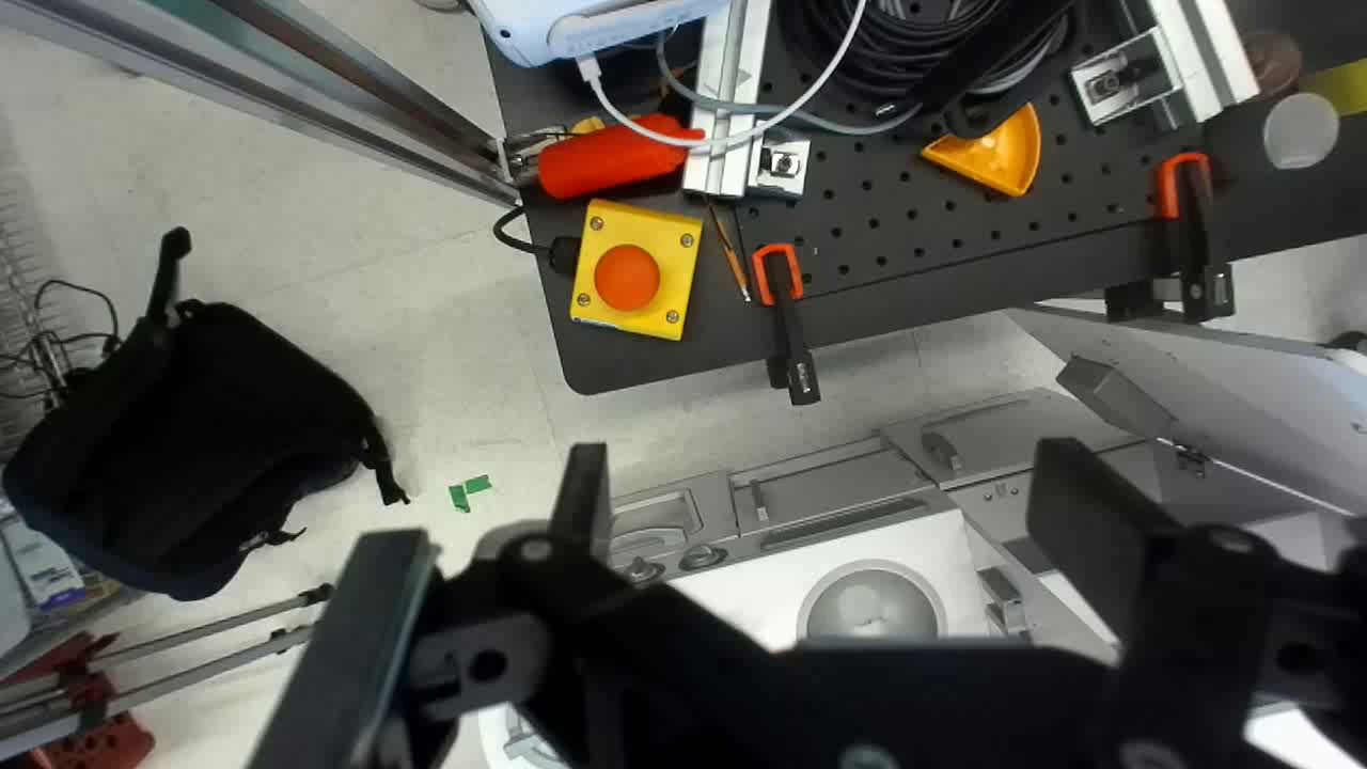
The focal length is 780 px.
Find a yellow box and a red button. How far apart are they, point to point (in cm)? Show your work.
Yellow box: pixel (673, 268), depth: about 49.0 cm
Red button: pixel (627, 279), depth: about 46.4 cm
Gap across the image: about 2.9 cm
Depth gap = 49.0 - 46.4 = 2.6 cm
Total distance = sqrt(gap across the image^2 + depth gap^2) = sqrt(2.9^2 + 2.6^2) = 3.9 cm
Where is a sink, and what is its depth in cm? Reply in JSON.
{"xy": [881, 602], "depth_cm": 86.9}
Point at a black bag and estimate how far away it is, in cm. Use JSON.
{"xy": [204, 449], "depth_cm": 112.5}
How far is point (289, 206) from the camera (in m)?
1.29
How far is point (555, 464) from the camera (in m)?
1.36
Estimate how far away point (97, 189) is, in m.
1.30
